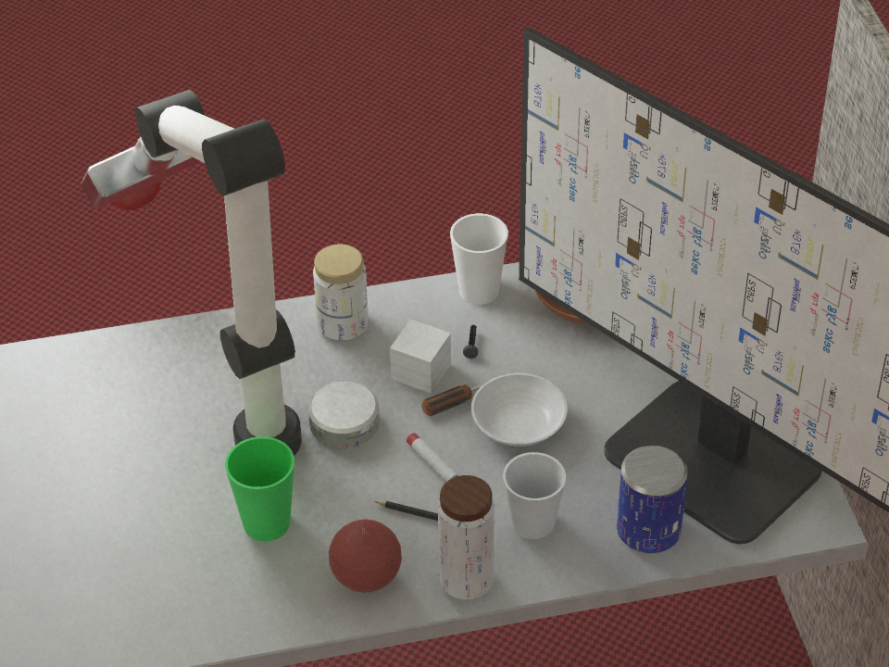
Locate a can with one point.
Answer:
(344, 414)

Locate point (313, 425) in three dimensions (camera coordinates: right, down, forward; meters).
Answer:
(-0.157, 0.110, 2.429)

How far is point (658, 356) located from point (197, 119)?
1.964ft

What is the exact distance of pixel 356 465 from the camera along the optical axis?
2.42 metres

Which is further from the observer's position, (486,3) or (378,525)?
(486,3)

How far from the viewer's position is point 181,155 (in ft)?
8.21

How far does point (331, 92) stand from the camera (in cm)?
400.7

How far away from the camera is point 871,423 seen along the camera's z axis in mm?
2161

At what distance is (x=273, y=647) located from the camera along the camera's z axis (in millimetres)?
2233

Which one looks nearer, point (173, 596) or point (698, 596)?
point (173, 596)

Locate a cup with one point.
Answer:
(533,493)

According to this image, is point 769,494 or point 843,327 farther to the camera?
point 769,494

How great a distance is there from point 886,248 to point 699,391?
1.327 ft

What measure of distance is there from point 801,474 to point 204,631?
2.355 feet

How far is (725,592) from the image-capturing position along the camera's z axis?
3134mm

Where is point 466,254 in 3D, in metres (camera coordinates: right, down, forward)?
(0.027, -0.099, 2.533)

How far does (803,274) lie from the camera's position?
6.920 feet

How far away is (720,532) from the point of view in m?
2.33

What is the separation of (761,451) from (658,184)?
39.7 centimetres
